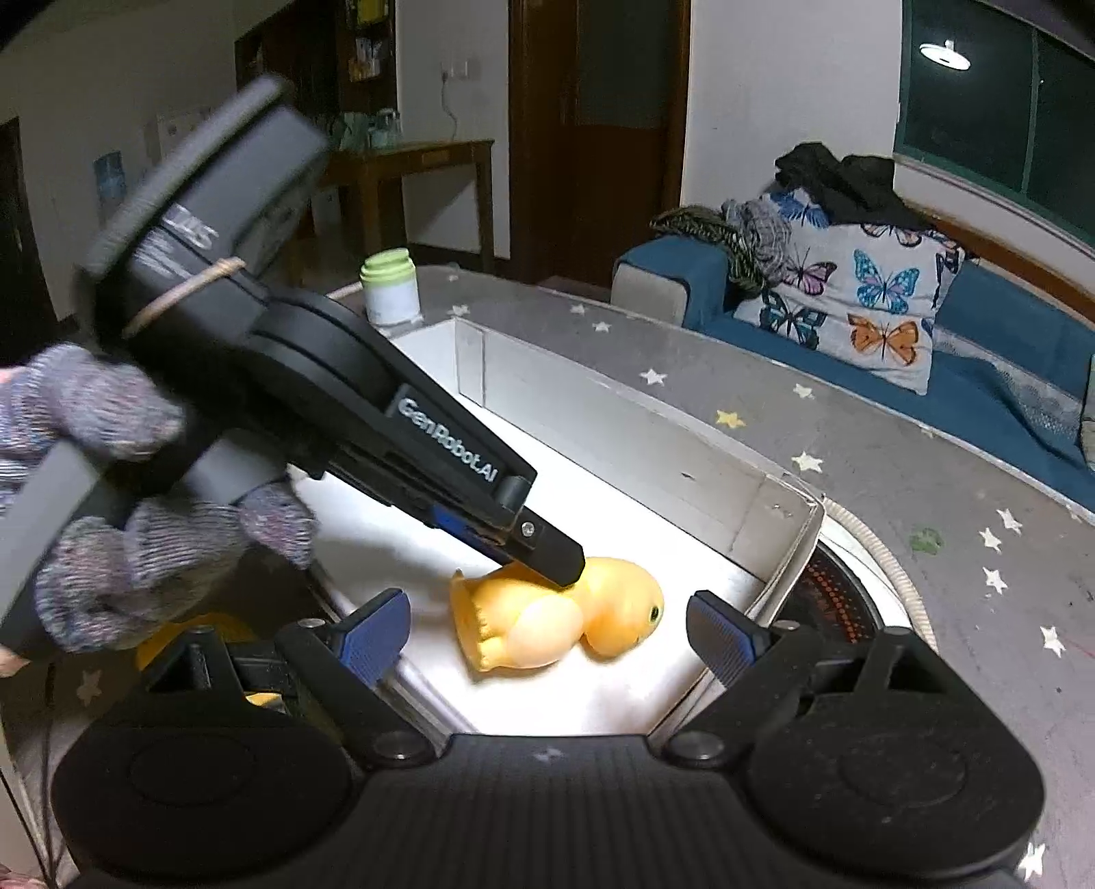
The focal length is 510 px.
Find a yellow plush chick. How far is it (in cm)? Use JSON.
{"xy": [511, 615], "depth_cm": 18.8}
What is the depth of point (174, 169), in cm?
9.1
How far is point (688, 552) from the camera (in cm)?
28.0
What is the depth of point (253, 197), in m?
0.109
